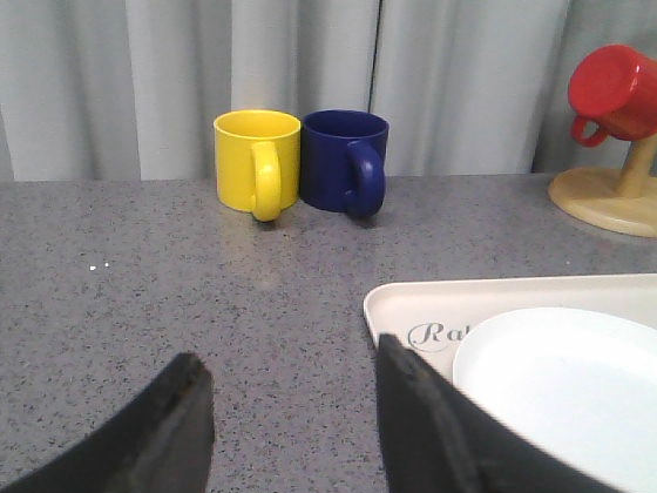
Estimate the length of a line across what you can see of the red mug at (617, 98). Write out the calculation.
True span ≈ 8.1 cm
Opposite edges: (617, 45), (617, 137)
Span in pixels = 137 − 45 = 92 px
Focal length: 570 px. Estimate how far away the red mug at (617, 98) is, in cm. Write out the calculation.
Depth = focal length × true span ÷ span in pixels = 570 × 8.1 ÷ 92 = 50.2 cm
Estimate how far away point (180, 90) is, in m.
0.61
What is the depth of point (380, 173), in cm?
52.8
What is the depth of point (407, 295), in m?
0.46
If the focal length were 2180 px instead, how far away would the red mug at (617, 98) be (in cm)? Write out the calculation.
Depth = focal length × true span ÷ span in pixels = 2180 × 8.1 ÷ 92 = 191.9 cm
